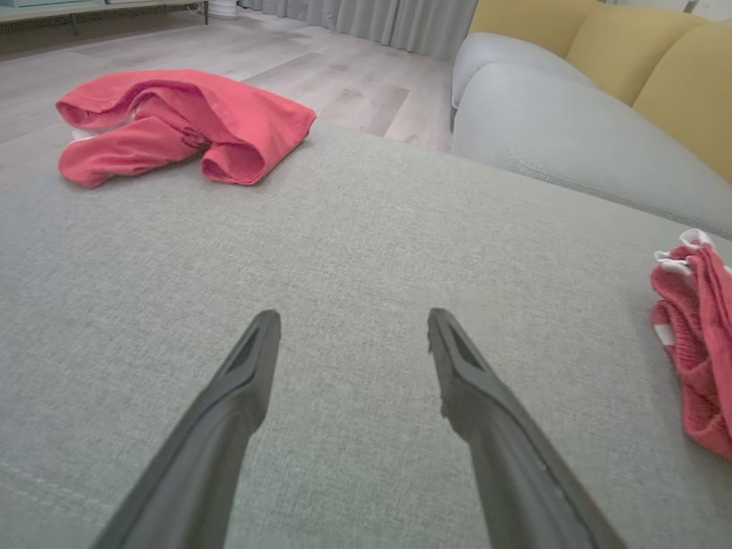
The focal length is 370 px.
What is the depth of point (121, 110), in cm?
33.0
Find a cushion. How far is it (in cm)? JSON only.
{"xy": [544, 126], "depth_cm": 72.1}
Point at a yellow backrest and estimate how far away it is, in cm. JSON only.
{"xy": [628, 35], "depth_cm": 153.8}
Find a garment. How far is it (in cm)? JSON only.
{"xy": [160, 115], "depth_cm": 29.4}
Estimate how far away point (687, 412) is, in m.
0.21
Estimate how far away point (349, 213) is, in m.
0.29
